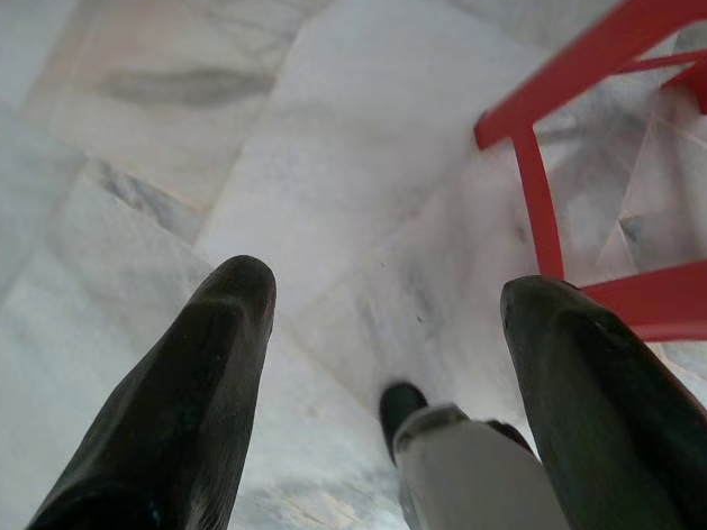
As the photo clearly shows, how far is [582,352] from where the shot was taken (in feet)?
0.23

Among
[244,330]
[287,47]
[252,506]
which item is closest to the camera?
[244,330]

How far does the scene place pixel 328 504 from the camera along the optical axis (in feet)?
2.02

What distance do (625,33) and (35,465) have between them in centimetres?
85.1

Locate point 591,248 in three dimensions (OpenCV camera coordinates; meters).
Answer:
(0.344, -0.023, 0.657)

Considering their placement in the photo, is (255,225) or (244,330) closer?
(244,330)

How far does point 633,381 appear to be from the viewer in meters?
0.06

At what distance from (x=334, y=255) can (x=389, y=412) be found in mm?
227

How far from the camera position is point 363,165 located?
666 millimetres

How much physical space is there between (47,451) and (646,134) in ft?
3.19

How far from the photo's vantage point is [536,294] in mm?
88

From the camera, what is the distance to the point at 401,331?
0.64 meters

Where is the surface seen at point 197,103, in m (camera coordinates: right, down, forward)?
(-0.234, -0.240, 0.676)

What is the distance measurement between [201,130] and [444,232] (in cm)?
38.6

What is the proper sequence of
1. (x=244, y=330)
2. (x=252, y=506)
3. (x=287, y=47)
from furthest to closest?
(x=287, y=47) → (x=252, y=506) → (x=244, y=330)

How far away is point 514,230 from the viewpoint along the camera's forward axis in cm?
65.4

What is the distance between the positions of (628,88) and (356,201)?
445 millimetres

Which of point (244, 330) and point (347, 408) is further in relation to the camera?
point (347, 408)

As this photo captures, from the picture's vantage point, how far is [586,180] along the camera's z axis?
0.66 meters

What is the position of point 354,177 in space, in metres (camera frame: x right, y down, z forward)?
(0.000, -0.126, 0.664)

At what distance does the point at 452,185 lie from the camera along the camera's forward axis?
0.66 metres

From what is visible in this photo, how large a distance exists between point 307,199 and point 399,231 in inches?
5.56
